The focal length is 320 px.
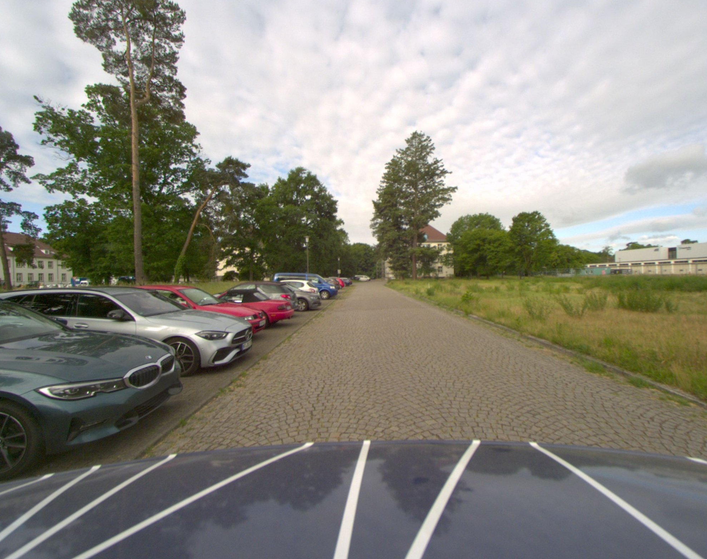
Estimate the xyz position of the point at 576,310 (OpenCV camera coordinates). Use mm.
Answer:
(8662, 1188, 12089)

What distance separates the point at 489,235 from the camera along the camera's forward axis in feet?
207

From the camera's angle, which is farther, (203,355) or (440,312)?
(440,312)

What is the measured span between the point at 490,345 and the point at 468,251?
65.8m

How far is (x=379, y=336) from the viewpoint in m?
8.72

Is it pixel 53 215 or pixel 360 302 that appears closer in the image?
pixel 360 302

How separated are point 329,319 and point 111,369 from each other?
9592 mm

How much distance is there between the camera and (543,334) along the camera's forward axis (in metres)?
7.38

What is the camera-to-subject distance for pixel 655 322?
28.4ft

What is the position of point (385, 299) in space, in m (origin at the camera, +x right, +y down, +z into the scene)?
(2.27, 1.33, 21.37)

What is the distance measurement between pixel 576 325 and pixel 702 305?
7.45 meters

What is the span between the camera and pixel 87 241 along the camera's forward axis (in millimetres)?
63177

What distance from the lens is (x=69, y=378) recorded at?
3.06 m

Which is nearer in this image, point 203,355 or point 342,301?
point 203,355

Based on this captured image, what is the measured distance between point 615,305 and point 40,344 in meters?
17.5

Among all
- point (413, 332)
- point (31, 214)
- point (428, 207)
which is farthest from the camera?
point (428, 207)

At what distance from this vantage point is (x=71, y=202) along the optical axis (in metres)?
60.2

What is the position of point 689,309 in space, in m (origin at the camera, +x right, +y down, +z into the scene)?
(11.97, 1.06, 10.93)

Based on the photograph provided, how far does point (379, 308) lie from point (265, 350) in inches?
345

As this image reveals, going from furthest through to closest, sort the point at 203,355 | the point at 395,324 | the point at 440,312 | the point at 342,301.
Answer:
the point at 342,301 > the point at 440,312 > the point at 395,324 > the point at 203,355

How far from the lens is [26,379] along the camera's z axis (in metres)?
3.04

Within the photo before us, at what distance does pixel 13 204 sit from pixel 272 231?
111 ft

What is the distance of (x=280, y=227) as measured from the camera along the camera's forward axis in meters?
66.1
